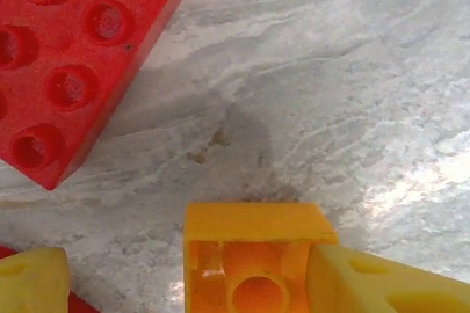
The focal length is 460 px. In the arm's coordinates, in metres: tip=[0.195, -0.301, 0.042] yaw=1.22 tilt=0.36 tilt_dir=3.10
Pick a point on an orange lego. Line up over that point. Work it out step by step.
Orange lego: at (254, 303)
Where the gripper would land: (187, 262)
Gap right in the image ≈ 0.014 m
Gap up in the image ≈ -0.007 m
Image right, in the arm's axes = (cos(yaw), sin(yaw)) = (cos(1.22), sin(1.22)) = (0.344, 0.939)
Image up, in the arm's axes = (-sin(yaw), cos(yaw)) = (-0.939, 0.344)
Move = gap right × image right + gap up × image up = 0.014 × (0.344, 0.939) + (-0.007) × (-0.939, 0.344) = (0.011, 0.011) m
Target = tip + move = (0.195, -0.301) + (0.011, 0.011) = (0.206, -0.290) m
Distance to move = √(0.011² + 0.011²) = 0.016 m
Lined up to begin with (within 0.02 m)? 0.016 < 0.02, so yes
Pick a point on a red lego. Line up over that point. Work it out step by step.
Red lego: at (71, 26)
Where the gripper would land: (187, 262)
Gap right in the image ≈ -0.024 m
Gap up in the image ≈ 0.050 m
Image right, in the arm's axes = (cos(yaw), sin(yaw)) = (cos(1.22), sin(1.22)) = (0.344, 0.939)
Image up, in the arm's axes = (-sin(yaw), cos(yaw)) = (-0.939, 0.344)
Move = gap right × image right + gap up × image up = -0.024 × (0.344, 0.939) + 0.050 × (-0.939, 0.344) = (-0.055, -0.005) m
Target = tip + move = (0.195, -0.301) + (-0.055, -0.005) = (0.140, -0.306) m
Distance to move = √((-0.055)² + (-0.005)²) = 0.055 m
Lined up to begin with (within 0.02 m)? 0.055 ≥ 0.02, so no
